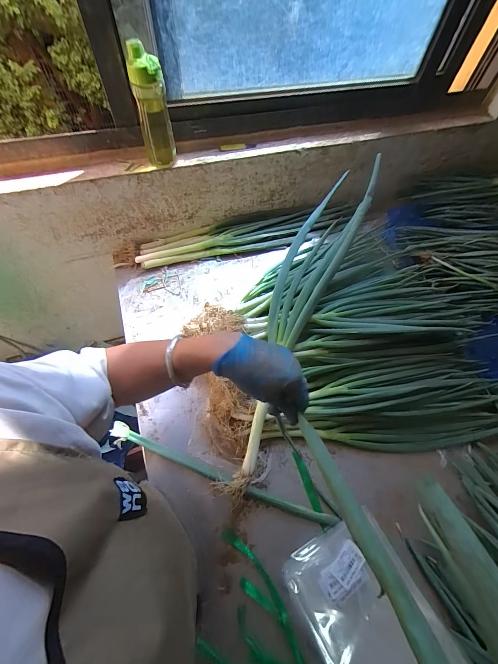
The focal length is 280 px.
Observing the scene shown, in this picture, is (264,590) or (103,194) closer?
(264,590)

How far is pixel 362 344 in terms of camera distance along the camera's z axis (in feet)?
2.026

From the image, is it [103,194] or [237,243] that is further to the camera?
[237,243]

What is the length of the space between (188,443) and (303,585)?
0.309 m

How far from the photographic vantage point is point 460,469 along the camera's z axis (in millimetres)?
588

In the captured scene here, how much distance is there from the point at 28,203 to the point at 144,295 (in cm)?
32.9

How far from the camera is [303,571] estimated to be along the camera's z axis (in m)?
0.485

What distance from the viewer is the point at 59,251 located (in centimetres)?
80.7

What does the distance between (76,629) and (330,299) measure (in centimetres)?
62.4

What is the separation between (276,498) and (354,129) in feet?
3.350

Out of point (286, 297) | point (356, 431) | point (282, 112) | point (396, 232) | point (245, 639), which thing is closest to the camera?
point (245, 639)

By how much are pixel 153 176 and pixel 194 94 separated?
8.80 inches

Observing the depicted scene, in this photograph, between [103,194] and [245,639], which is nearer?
[245,639]

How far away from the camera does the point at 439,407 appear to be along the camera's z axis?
0.629m

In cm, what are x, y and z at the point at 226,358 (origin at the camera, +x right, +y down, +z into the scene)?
(-2.5, 2.9, 31.4)

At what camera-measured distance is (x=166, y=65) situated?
65.0cm

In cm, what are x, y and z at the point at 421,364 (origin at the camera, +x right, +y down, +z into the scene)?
(39.4, 7.4, 64.9)

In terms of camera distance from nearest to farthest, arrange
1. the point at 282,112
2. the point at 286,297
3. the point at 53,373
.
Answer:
the point at 53,373, the point at 286,297, the point at 282,112

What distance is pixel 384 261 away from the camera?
0.819 m

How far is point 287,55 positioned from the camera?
727 mm

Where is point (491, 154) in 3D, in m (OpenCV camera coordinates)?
(0.915, -0.670, 1.074)

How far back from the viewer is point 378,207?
1.035m

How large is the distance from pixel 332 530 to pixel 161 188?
87.8cm
